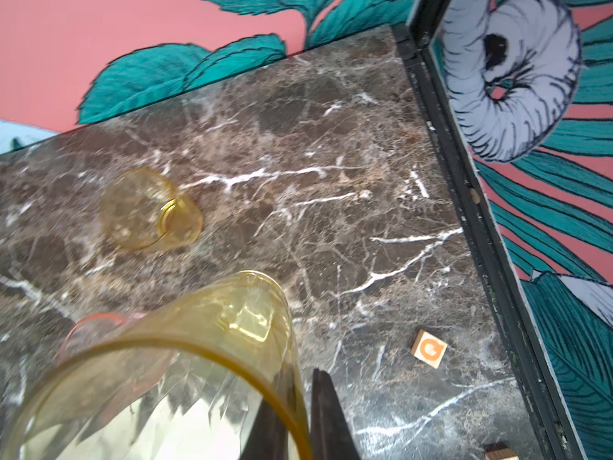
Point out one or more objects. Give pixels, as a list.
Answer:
- tall yellow glass [170, 359]

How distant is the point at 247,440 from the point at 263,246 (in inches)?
11.52

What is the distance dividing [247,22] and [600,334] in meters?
0.525

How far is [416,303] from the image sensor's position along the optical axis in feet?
1.086

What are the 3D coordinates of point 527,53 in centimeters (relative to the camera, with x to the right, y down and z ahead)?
(23.0, -17.2, 28.7)

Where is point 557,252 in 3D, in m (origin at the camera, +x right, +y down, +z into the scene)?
(0.286, 0.024, 0.307)

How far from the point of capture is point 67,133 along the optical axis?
0.384 meters

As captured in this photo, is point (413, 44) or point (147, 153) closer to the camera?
point (147, 153)

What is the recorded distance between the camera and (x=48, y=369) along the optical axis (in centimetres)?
33.5

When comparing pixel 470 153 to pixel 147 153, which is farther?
pixel 470 153

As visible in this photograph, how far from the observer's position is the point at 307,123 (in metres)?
0.371

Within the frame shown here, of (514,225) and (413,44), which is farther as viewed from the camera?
(413,44)

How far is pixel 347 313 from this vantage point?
33.2 cm

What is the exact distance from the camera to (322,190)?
0.357 meters

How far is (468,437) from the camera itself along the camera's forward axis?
12.07 inches

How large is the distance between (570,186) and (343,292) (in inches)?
10.12

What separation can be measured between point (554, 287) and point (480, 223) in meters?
0.105

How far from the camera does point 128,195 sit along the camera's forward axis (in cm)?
27.9
